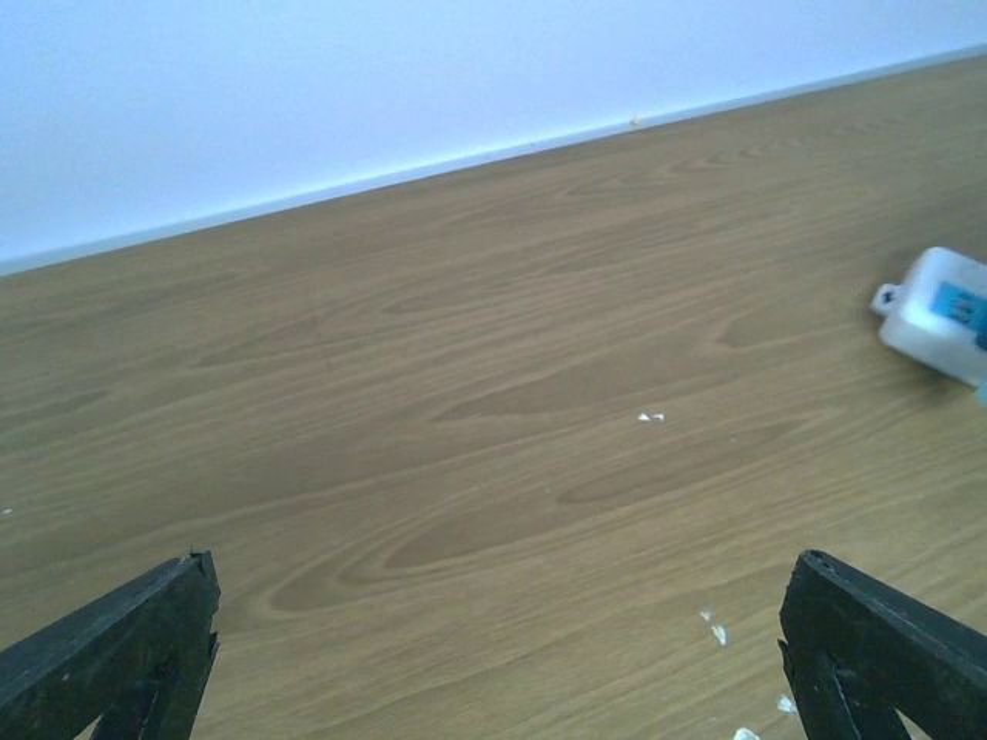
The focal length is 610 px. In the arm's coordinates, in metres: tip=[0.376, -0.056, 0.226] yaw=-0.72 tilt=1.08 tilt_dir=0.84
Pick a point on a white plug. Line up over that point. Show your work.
White plug: pixel (933, 315)
Going straight down, the gripper lands at: (490, 736)
Offset right in the image ≈ 0.271 m
Offset up in the image ≈ 0.216 m
Image right, in the arm's axes = (cos(yaw), sin(yaw)) = (cos(-0.72), sin(-0.72)) = (0.752, -0.659)
Image up, in the arm's axes = (-sin(yaw), cos(yaw)) = (0.659, 0.752)
Move = offset right · image right + offset up · image up = 0.271 · (0.752, -0.659) + 0.216 · (0.659, 0.752) = (0.346, -0.016) m
Target = tip + move = (0.376, -0.056) + (0.346, -0.016) = (0.722, -0.072) m
Length of the move = √(0.346² + (-0.016)²) = 0.346 m
Lined up already (within 0.02 m)? 0.346 ≥ 0.02, so no
